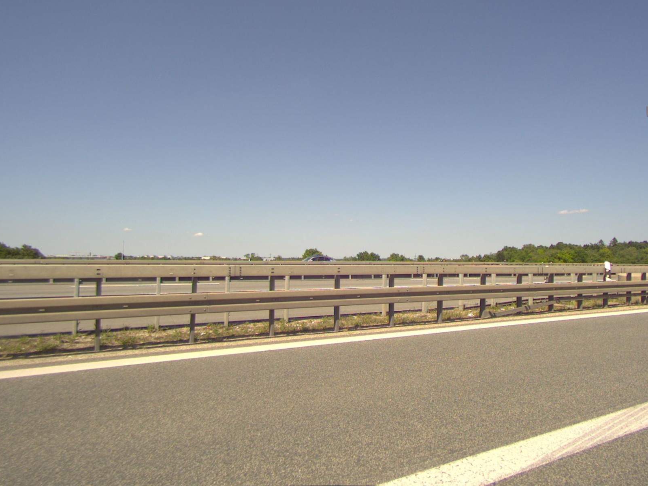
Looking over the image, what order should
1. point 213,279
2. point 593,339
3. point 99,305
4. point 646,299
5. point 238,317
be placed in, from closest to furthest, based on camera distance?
point 99,305
point 593,339
point 213,279
point 238,317
point 646,299

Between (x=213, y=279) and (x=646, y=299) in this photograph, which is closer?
(x=213, y=279)

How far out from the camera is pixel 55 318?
551 centimetres

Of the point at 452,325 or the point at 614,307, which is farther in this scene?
the point at 614,307

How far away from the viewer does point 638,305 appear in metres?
10.9

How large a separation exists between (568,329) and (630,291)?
739 cm

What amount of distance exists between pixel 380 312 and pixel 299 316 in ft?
6.94

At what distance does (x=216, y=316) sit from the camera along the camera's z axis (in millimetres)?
9857

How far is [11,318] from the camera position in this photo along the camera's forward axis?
5.30 metres

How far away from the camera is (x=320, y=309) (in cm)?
1114

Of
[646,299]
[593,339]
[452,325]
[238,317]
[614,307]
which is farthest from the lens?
[646,299]

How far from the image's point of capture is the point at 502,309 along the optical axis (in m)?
9.83

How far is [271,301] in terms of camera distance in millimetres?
6903

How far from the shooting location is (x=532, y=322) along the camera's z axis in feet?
26.6

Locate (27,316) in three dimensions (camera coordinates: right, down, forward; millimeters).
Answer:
(-3900, 925, 5365)

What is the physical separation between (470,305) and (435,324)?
4.33 meters

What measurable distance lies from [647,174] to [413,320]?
13.2m

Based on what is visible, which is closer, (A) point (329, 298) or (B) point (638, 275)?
(A) point (329, 298)

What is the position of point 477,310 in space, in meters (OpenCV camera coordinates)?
(3.79, 1.59, 9.69)

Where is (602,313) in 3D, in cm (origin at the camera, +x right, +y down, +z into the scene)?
(670, 163, 936)

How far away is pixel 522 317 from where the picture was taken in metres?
8.61

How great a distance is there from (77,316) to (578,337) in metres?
7.91

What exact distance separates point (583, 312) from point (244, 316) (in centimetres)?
824
